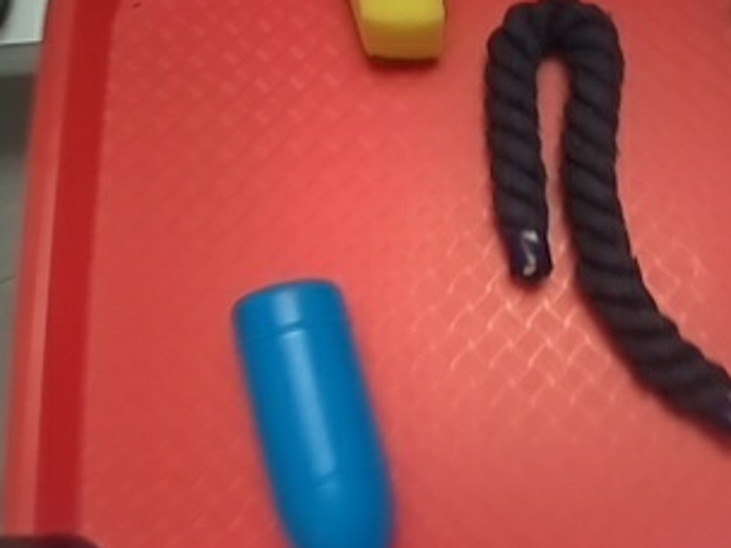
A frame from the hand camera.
the surface at (660, 186) to the surface at (506, 544) dist (mm) = 125
est. distance the surface at (640, 491) to the surface at (688, 491) (mm) = 15
the surface at (441, 450) distance from lens (mm) = 241
the surface at (306, 231) ↔ the surface at (441, 450) distance (mm) = 84
